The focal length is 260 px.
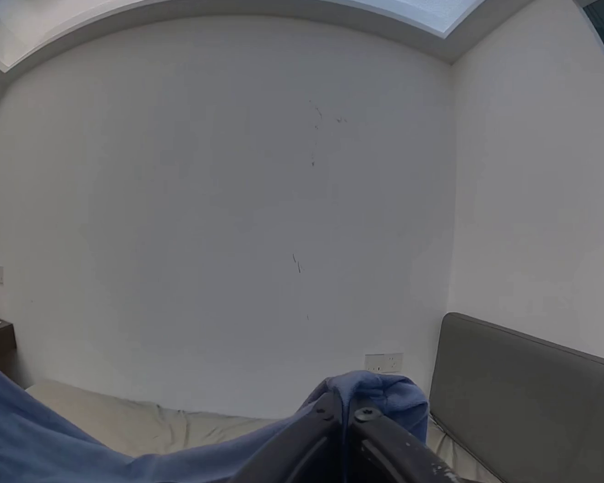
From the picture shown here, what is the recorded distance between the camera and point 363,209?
1.00 meters

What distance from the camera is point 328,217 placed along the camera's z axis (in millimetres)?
990

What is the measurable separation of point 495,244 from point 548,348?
1.450 ft

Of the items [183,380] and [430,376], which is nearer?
[183,380]

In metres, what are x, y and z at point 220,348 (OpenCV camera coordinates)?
(-0.328, 0.394, 0.918)

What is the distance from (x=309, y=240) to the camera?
3.213 feet

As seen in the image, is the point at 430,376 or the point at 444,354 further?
the point at 430,376

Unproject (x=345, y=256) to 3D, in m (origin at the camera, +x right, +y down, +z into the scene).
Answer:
(0.165, 0.058, 0.987)

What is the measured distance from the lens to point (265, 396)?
917 millimetres

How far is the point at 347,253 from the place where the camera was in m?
0.99

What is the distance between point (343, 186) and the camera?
3.292 feet

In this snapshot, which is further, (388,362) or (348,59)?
(348,59)

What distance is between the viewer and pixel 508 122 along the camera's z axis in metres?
0.73

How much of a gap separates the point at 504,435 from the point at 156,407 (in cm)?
132.2

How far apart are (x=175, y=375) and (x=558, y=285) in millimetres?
1383

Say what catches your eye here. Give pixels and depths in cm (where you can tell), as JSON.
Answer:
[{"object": "shirt", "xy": [380, 388]}, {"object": "grey padded headboard", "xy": [556, 406], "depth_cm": 33.3}]

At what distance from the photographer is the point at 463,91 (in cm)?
102.1

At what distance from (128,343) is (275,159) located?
942 millimetres
